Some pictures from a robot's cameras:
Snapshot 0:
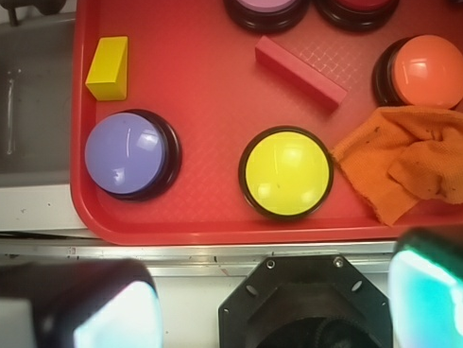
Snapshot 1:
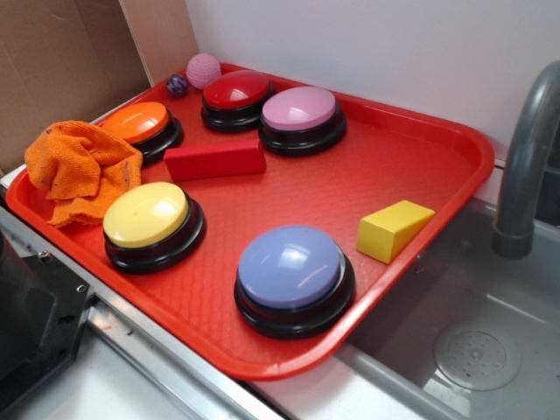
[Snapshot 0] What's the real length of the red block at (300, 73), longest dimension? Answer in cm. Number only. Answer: 9.3
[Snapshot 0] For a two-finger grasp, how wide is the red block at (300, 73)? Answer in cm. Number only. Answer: 2.4
